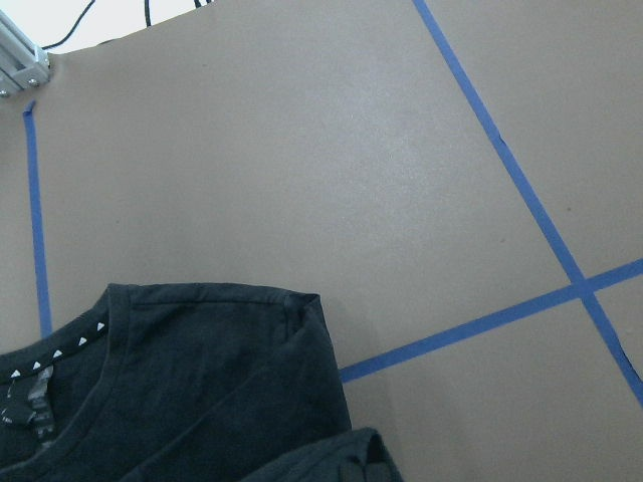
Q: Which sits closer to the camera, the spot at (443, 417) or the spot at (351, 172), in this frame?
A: the spot at (443, 417)
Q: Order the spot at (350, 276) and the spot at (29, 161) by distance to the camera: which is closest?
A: the spot at (350, 276)
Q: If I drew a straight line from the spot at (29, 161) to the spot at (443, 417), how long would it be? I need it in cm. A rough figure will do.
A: 43cm
